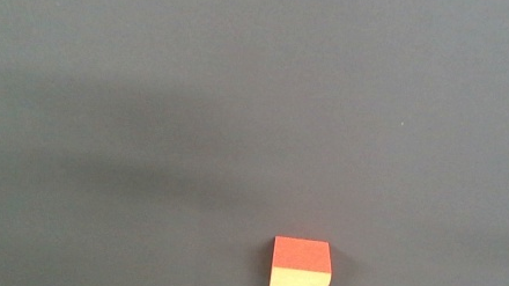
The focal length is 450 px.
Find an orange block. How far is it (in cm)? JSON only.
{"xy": [301, 264], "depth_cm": 46.1}
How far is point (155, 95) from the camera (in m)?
0.452
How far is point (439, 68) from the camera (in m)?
0.426
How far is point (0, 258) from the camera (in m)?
0.541
